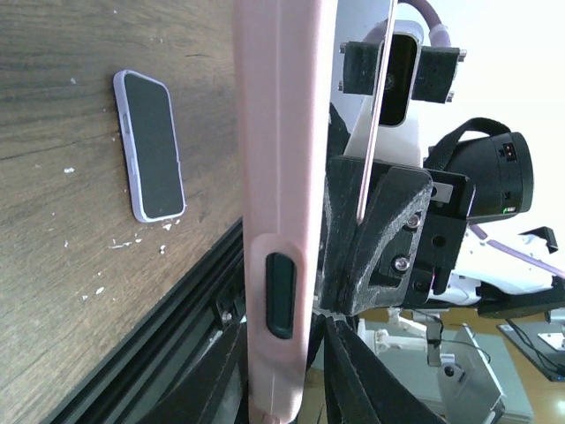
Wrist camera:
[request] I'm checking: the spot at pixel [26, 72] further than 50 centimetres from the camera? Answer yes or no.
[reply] No.
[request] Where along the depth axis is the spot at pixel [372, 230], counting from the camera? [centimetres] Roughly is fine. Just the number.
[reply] 13
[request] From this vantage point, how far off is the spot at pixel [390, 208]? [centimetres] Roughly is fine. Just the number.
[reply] 13
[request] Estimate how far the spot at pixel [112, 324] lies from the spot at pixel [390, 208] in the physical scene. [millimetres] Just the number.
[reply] 281
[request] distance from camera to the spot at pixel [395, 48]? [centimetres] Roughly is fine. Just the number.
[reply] 15
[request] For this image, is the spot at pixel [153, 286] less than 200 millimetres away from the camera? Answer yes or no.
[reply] No.
